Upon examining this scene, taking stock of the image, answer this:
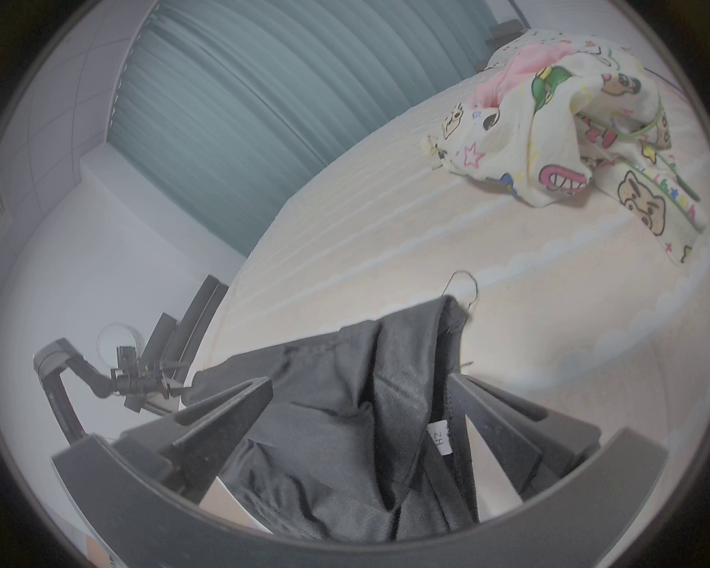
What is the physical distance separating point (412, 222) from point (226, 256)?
2.429 m

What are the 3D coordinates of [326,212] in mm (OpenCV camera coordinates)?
(-71, -179, 459)

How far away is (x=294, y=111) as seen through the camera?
1.060 m

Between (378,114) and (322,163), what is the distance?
56.9cm

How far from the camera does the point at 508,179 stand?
0.125 m

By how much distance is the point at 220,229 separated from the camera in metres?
1.984

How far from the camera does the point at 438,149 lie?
0.714 feet

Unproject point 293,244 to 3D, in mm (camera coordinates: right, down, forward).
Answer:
(-162, -104, 485)

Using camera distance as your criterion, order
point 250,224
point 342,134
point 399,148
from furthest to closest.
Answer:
point 250,224 > point 342,134 > point 399,148

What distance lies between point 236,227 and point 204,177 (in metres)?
0.669

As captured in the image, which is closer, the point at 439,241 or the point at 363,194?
the point at 439,241

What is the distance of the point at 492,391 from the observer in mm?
64

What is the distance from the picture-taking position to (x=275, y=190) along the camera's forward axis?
1613 mm

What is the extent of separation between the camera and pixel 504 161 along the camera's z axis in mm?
119

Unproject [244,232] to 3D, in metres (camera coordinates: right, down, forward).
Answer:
(-1.299, -0.611, 2.015)

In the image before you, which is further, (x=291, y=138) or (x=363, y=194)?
(x=291, y=138)

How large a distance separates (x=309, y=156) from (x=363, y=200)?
4.464 ft

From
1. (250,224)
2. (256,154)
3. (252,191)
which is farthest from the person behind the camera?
(250,224)

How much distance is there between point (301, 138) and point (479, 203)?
5.149 ft

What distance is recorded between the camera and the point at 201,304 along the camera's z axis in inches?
65.05

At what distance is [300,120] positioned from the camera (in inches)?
43.81

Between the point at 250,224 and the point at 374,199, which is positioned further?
the point at 250,224

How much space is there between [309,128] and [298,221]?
1.105 meters
